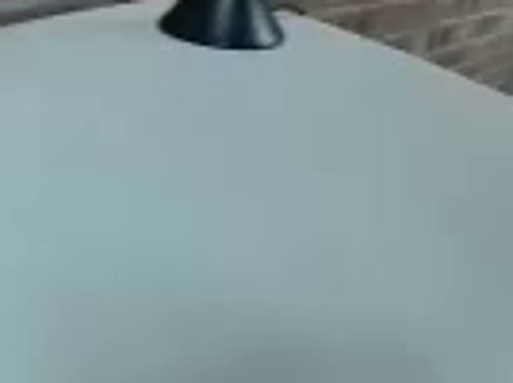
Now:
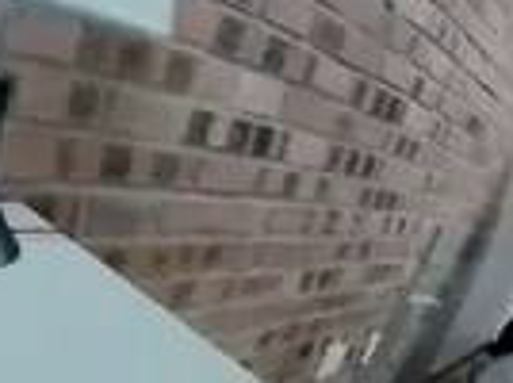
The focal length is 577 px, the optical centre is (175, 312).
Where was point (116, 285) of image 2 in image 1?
[379, 50]
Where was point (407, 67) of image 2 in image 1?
out of view
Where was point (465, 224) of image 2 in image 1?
out of view
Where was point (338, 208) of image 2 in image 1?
out of view
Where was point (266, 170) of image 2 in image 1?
out of view
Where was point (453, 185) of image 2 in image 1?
out of view
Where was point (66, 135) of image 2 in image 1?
out of view
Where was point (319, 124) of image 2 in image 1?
out of view
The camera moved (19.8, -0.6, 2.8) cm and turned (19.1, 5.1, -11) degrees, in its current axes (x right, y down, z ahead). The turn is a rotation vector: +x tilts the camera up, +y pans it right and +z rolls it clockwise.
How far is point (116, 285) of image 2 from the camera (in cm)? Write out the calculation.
Same point in image 1: (379, 50)
Lens distortion: too large to triangulate
Estimated depth ≈ 46.8 cm
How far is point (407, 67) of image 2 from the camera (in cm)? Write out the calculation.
Same point in image 1: out of view, so can't triangulate
Estimated depth ≈ 100.4 cm
